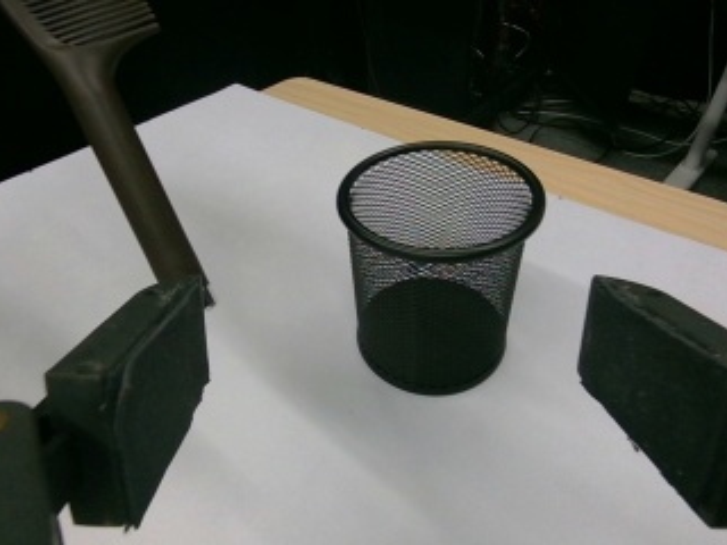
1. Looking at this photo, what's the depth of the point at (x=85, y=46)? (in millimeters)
Roughly 182mm from the viewpoint.
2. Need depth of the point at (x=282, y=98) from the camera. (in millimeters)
Approximately 591mm.
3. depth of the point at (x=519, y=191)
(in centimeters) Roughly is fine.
About 23cm from the camera.
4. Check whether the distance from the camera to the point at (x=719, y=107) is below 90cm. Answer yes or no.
no
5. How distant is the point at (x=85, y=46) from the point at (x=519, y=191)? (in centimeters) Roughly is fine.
Close to 19cm.
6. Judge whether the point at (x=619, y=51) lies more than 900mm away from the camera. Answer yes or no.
yes
